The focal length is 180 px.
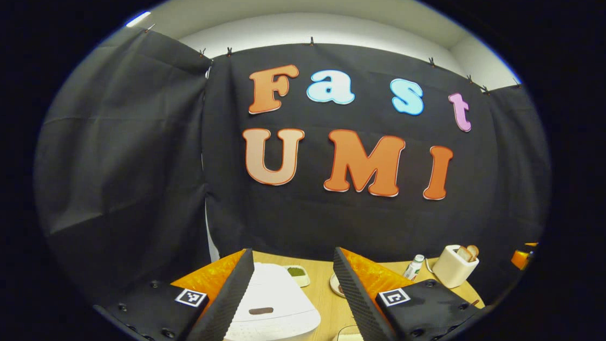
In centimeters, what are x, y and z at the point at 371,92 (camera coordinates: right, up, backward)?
(32.7, 42.2, -69.9)

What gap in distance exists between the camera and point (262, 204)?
850 millimetres

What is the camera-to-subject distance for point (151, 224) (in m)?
0.500

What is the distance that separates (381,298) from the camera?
0.058 meters

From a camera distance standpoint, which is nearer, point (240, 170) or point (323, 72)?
point (323, 72)

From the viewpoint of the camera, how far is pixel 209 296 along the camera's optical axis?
0.198 feet

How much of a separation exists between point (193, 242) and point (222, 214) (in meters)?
0.273

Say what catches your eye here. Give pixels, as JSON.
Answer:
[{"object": "white rice cooker", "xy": [270, 310]}]

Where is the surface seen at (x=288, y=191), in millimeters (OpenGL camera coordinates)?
(-67, -111, -816)

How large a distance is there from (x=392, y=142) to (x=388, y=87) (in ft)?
1.039

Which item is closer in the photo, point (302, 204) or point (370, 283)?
point (370, 283)

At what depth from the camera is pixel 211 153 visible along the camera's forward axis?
2.988ft

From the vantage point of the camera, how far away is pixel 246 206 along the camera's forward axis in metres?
0.881

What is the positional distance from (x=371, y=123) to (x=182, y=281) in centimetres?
81.6

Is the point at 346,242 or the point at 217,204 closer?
the point at 346,242

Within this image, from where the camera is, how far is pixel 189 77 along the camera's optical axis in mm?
730

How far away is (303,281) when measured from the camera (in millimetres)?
547

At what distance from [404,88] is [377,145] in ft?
1.215
